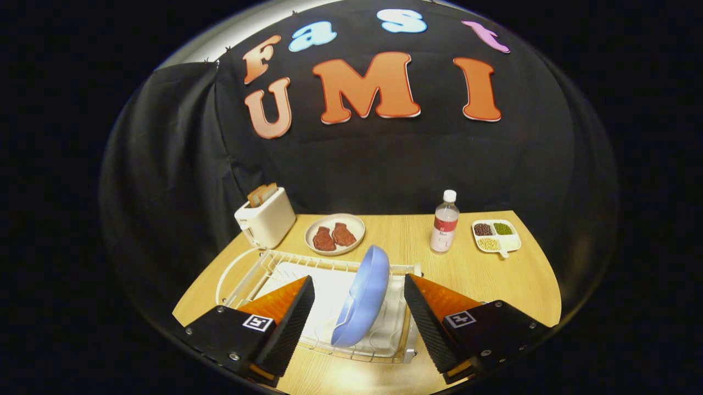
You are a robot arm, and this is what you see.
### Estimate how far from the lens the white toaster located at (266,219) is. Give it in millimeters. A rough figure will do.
518

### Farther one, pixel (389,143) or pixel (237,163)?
pixel (237,163)

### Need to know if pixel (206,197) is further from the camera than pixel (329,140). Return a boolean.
true

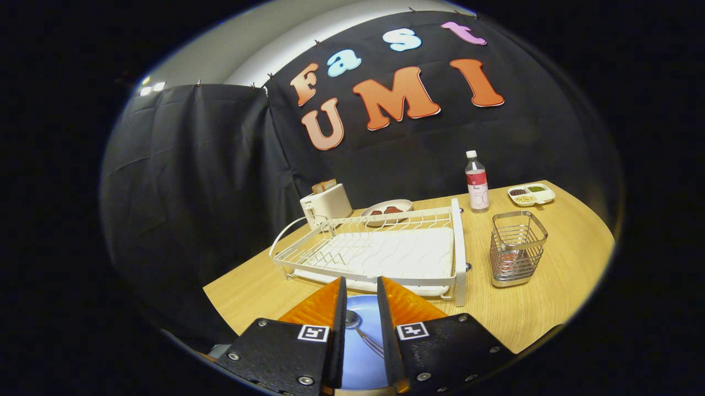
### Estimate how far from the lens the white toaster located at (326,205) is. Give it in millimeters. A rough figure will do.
664

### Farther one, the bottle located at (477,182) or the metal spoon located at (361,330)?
bottle

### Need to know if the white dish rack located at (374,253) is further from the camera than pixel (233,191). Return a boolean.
false

